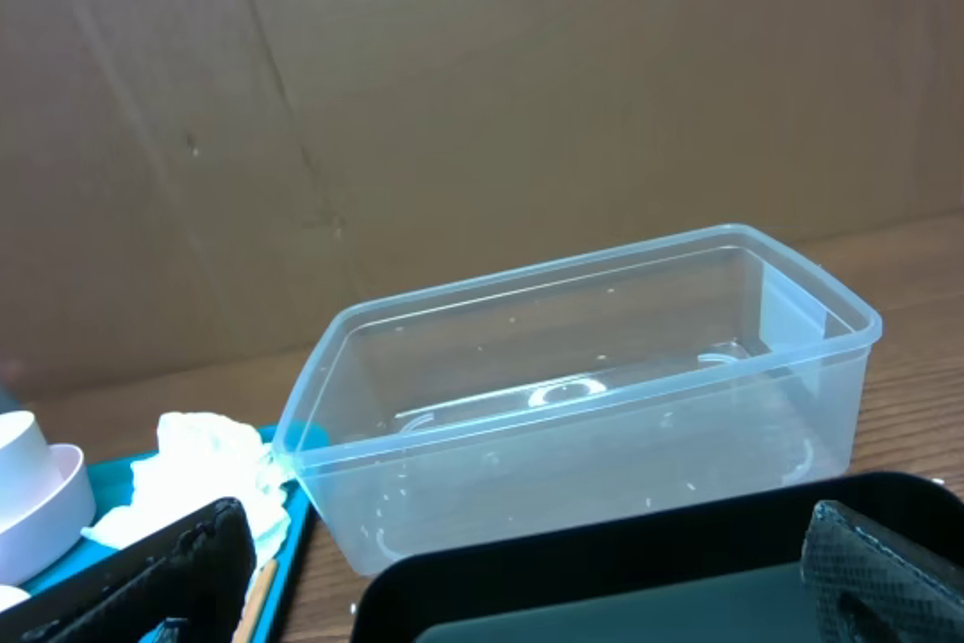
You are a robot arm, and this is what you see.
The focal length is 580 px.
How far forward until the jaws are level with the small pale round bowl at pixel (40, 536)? 0.203 m
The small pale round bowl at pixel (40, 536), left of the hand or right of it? Left
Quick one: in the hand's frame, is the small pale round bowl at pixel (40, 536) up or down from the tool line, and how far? Down by 0.209 m
